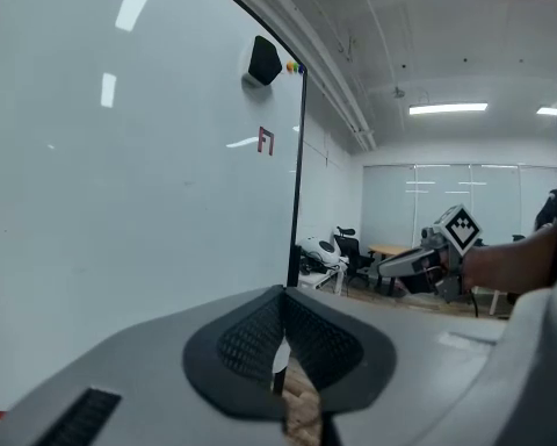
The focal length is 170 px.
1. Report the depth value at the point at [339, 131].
9.8ft
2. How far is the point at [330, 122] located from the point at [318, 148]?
2.4ft
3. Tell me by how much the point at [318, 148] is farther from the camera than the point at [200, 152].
7.0ft
